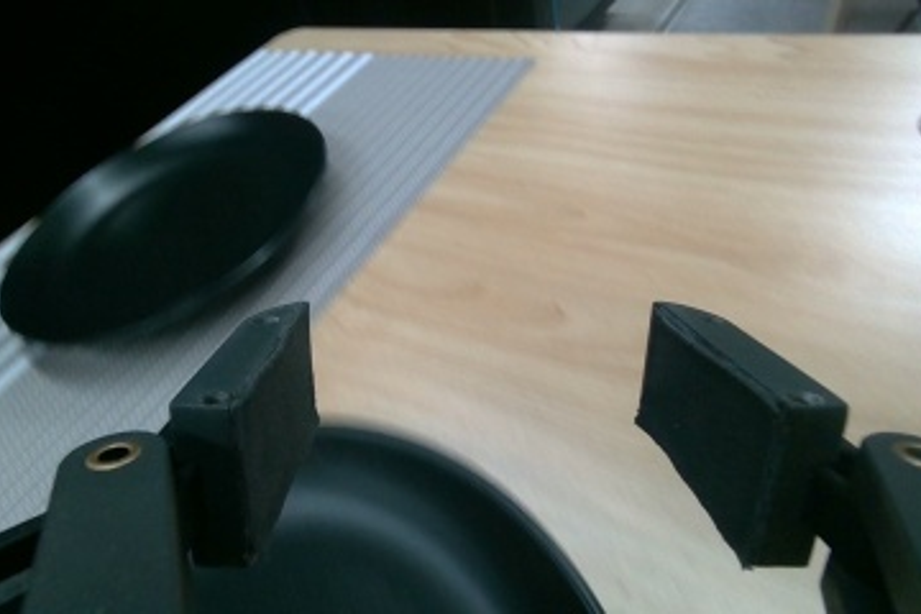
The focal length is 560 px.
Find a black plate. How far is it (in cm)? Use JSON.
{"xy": [162, 231], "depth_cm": 36.8}
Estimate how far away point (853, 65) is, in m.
0.29
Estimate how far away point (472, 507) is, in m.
0.16
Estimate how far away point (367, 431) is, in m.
0.17
